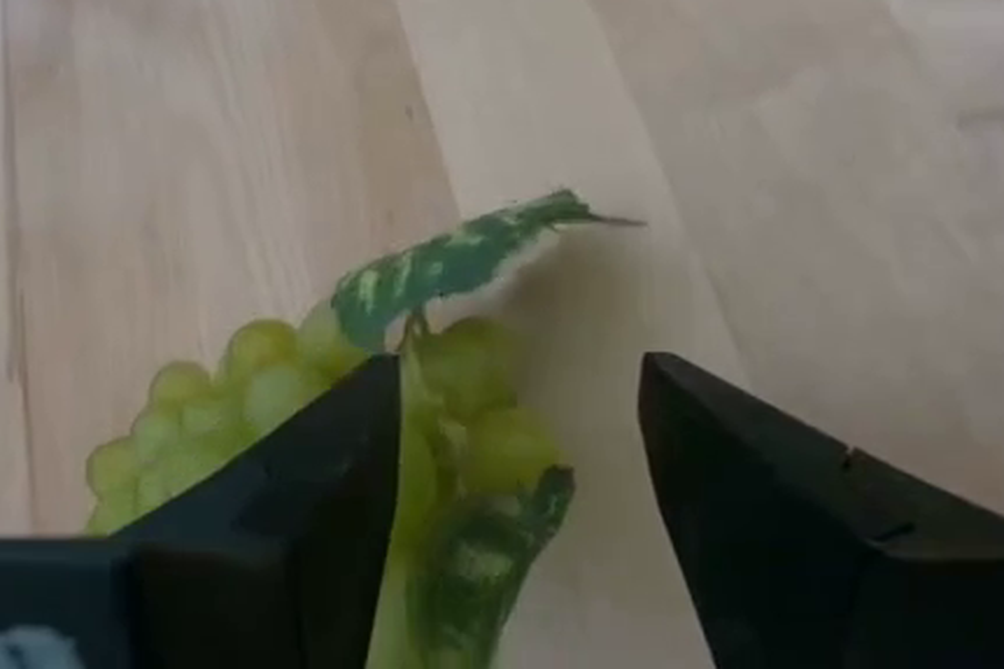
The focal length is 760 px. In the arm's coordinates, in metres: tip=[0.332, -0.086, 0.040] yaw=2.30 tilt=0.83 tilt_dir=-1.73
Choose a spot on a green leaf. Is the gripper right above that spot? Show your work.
Green leaf: pixel (450, 264)
Where the gripper would land: (640, 399)
Offset right in the image ≈ -0.017 m
Offset up in the image ≈ 0.022 m
Image right, in the arm's axes = (cos(yaw), sin(yaw)) = (cos(2.30), sin(2.30)) = (-0.666, 0.746)
Image up, in the arm's axes = (-sin(yaw), cos(yaw)) = (-0.746, -0.666)
Move = offset right · image right + offset up · image up = -0.017 · (-0.666, 0.746) + 0.022 · (-0.746, -0.666) = (-0.005, -0.027) m
Target = tip + move = (0.332, -0.086) + (-0.005, -0.027) = (0.327, -0.113) m
Distance to move = √((-0.005)² + (-0.027)²) = 0.027 m
Lined up (within 0.02 m)? 0.027 ≥ 0.02, so no
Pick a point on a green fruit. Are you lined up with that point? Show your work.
Green fruit: pixel (285, 388)
Where the gripper would land: (640, 399)
Offset right in the image ≈ -0.043 m
Offset up in the image ≈ 0.001 m
Image right, in the arm's axes = (cos(yaw), sin(yaw)) = (cos(2.30), sin(2.30)) = (-0.666, 0.746)
Image up, in the arm's axes = (-sin(yaw), cos(yaw)) = (-0.746, -0.666)
Move = offset right · image right + offset up · image up = -0.043 · (-0.666, 0.746) + 0.001 · (-0.746, -0.666) = (0.028, -0.033) m
Target = tip + move = (0.332, -0.086) + (0.028, -0.033) = (0.360, -0.119) m
Distance to move = √(0.028² + (-0.033)²) = 0.043 m
Lined up (within 0.02 m)? 0.043 ≥ 0.02, so no
